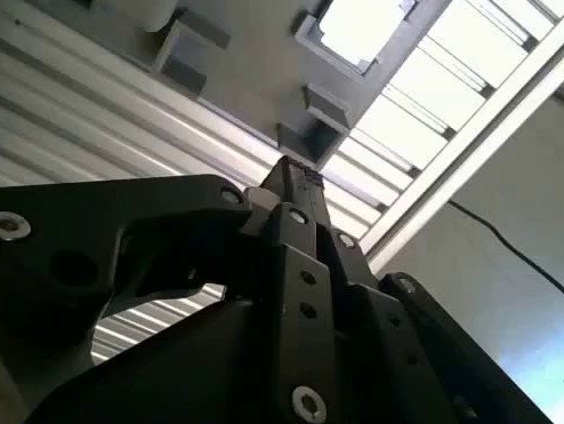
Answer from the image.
Query: Estimate the extra distance from the camera to the cpu near x=363, y=16 compared with point x=473, y=397. Use mm. Digits only.
Result: 183
Query: How far from point x=1, y=364 is the cpu near x=363, y=16 (mm)? Digits only.
Result: 269
Query: farther from camera: point x=383, y=290 or point x=486, y=30?
Result: point x=486, y=30
Query: Looking at this photo, would you say point x=227, y=37 is nearer to the camera than point x=1, y=364? Answer yes or no.
Result: No
Query: what's the real distance point x=383, y=290 to point x=473, y=397
Use mm. Digits only.
Result: 32
Query: Does point x=292, y=244 lie beyond 240 mm of the camera? Answer yes or no.
Result: No
Query: What's the straight distance from point x=227, y=37 over to point x=486, y=30 (mm)? Digits only.
Result: 175
Query: From where this photo was taken, how far away is point x=415, y=302 (mm)? Digits only.
Result: 108
